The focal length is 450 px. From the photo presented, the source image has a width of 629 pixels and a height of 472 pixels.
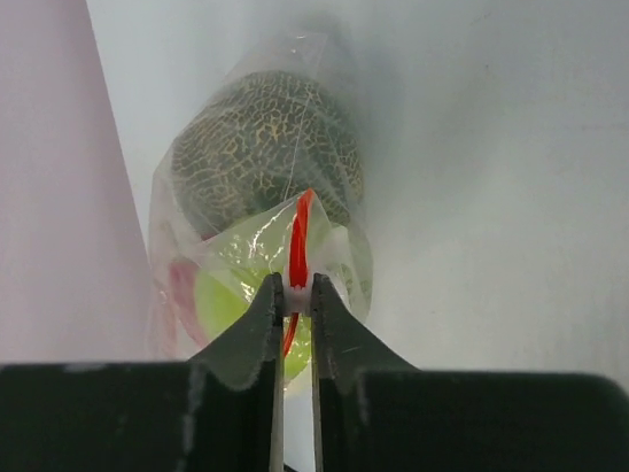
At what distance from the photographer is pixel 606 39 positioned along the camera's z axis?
0.209 metres

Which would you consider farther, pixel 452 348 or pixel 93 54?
pixel 93 54

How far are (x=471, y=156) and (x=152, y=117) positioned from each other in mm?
357

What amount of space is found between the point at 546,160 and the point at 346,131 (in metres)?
0.123

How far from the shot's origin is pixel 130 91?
50.0 centimetres

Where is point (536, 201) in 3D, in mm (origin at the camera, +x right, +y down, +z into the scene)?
(123, -19, 252)

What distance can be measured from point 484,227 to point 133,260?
1.690 ft

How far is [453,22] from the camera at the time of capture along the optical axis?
0.250 metres

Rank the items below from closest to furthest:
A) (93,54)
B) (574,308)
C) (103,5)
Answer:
1. (574,308)
2. (103,5)
3. (93,54)

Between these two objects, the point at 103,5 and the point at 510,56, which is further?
the point at 103,5

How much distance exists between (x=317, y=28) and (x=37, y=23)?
1.325 ft

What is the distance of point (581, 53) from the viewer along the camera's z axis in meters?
0.216

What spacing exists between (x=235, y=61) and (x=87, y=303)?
40.7 cm

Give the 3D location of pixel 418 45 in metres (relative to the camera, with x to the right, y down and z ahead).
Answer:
(0.062, -0.114, 0.267)

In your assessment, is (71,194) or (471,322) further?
(71,194)

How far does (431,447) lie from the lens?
32 mm

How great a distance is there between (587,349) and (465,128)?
14.5cm

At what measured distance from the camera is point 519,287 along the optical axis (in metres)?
0.274

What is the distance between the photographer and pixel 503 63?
9.47 inches

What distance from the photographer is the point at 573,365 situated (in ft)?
0.877

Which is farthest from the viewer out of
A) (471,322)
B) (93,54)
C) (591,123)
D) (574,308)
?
(93,54)

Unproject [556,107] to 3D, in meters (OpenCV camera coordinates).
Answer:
(0.124, -0.066, 0.231)

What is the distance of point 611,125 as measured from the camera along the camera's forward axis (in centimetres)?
21.8
